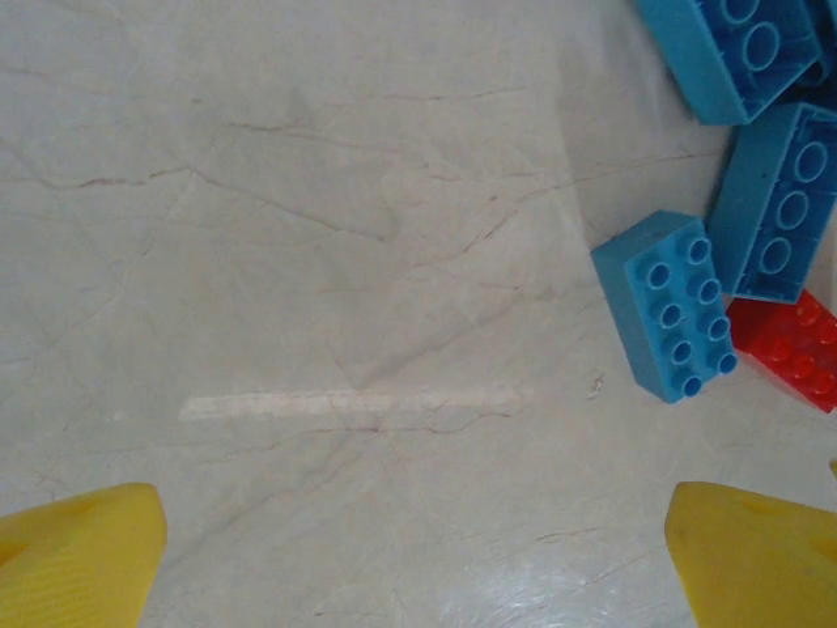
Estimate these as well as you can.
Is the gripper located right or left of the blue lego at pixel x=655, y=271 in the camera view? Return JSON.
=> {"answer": "left"}
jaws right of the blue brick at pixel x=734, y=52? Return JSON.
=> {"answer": false}
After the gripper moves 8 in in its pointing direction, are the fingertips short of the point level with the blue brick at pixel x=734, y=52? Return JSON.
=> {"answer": false}
